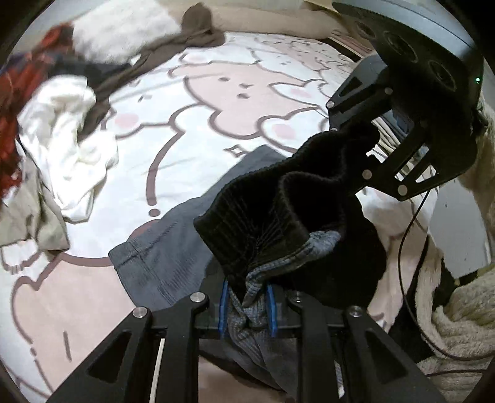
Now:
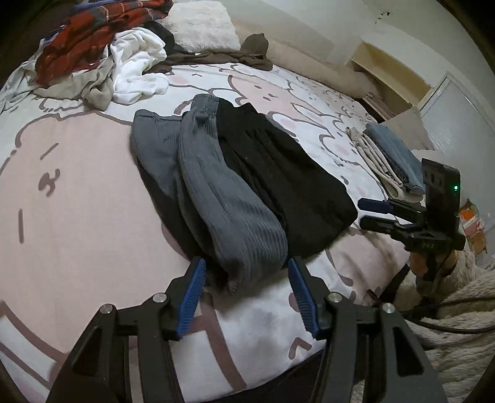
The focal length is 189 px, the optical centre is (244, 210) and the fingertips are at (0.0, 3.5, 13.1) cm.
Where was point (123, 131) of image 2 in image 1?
[111, 280]
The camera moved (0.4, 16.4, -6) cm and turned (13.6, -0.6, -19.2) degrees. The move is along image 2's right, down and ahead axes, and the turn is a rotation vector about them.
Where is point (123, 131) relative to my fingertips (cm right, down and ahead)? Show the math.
Same point in image 1: (111, 280)
Lens distortion: too large to triangulate
Depth ≈ 19.8 cm
Right of the camera ≈ -16.2 cm
Down from the camera ≈ -10.6 cm
From the fingertips = (right, down, depth) - fingertips = (-16.2, -10.6, 19.8) - (0.0, 3.5, 13.1) = (-16.2, -14.1, 6.7) cm
Would closing now pinch that exact spot? no
